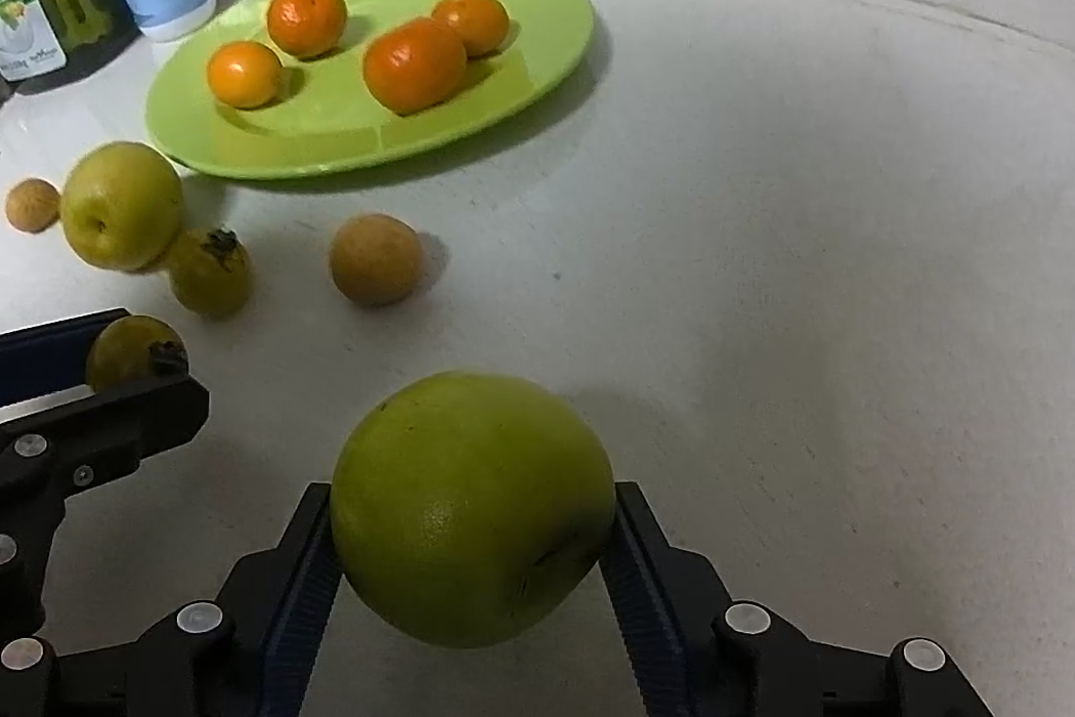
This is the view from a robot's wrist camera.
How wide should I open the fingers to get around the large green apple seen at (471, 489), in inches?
About 1.8 inches.
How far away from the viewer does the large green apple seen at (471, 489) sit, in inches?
About 3.4 inches.
